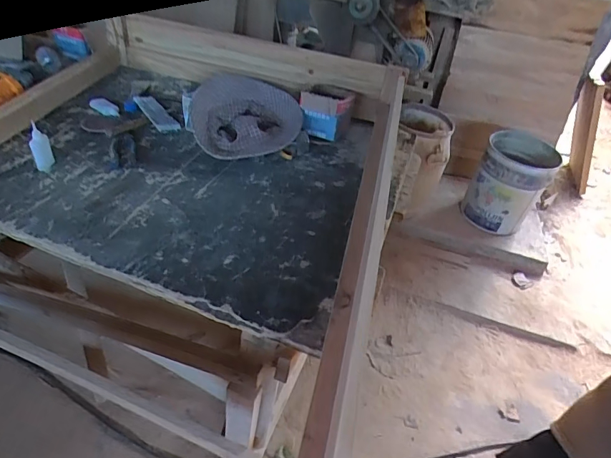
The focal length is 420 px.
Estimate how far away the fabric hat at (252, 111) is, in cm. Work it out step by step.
Opposite edges: (190, 117), (302, 117)
True span ≈ 28.6 cm
Apparent span = 302 - 190 = 112 px
Depth = focal length · true span / apparent span = 420 · 28.6 / 112 = 107.2 cm
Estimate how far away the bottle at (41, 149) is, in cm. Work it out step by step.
Opposite edges: (32, 120), (47, 172)
True span ≈ 11.2 cm
Apparent span = √((47 - 32)² + (172 - 120)²) = 54 px
Depth = focal length · true span / apparent span = 420 · 11.2 / 54 = 87.1 cm
